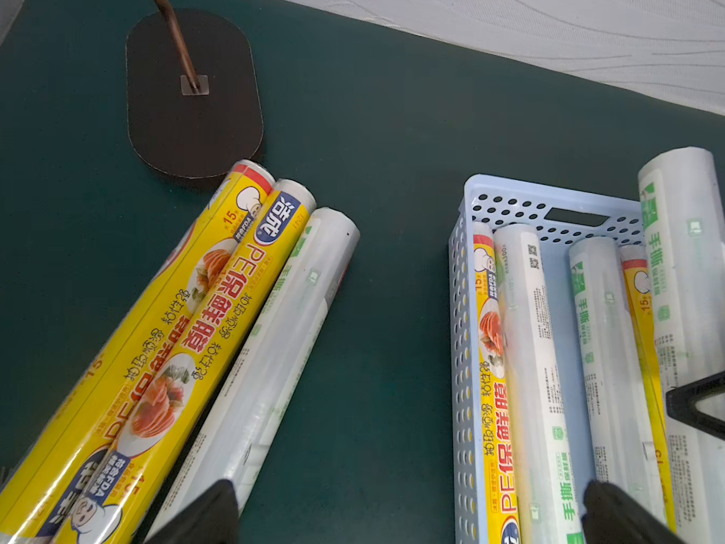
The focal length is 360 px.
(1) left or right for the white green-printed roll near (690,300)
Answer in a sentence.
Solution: With the gripper as reference, the white green-printed roll near (690,300) sits to the right.
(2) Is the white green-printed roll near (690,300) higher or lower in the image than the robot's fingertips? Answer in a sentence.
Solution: The white green-printed roll near (690,300) is higher in the image.
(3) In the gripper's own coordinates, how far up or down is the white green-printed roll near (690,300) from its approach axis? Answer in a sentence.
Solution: The TCP, moving up or down in the tool frame to center on the white green-printed roll near (690,300), needs to go 2.5 cm down.
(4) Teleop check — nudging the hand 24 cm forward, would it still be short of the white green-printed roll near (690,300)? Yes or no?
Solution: no
